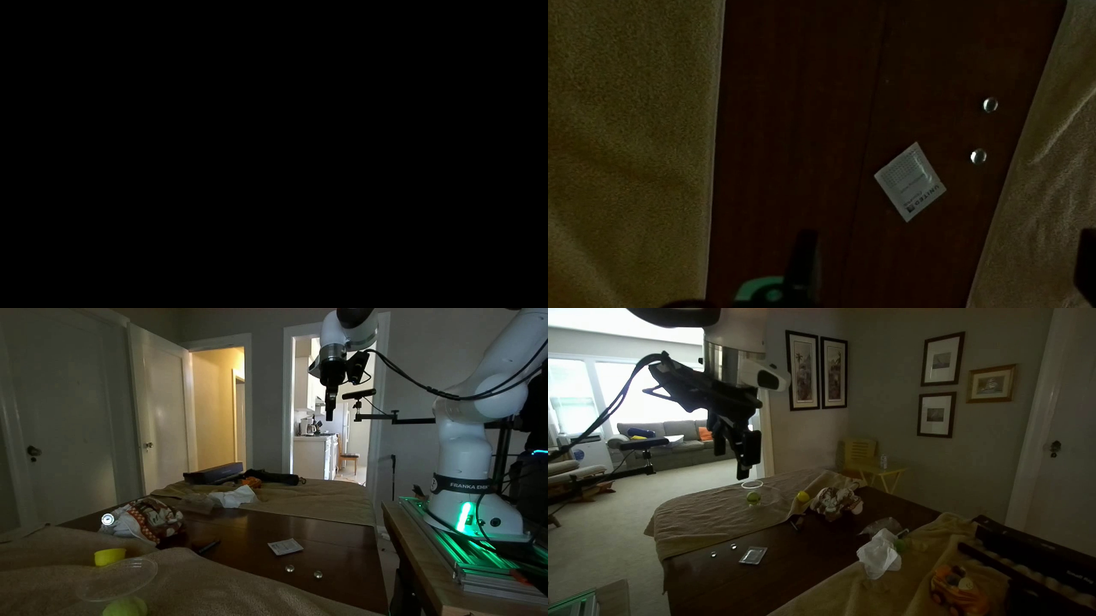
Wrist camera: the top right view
With the gripper opened to 4 centimeters, will the flat square packet at (911, 182) fit between the fingers?
no
closest to cam between the flat square packet at (911, 182) and the ochre towel at (584, 106)?
the ochre towel
Say the depth of the table at (792, 140).
50.1 centimeters
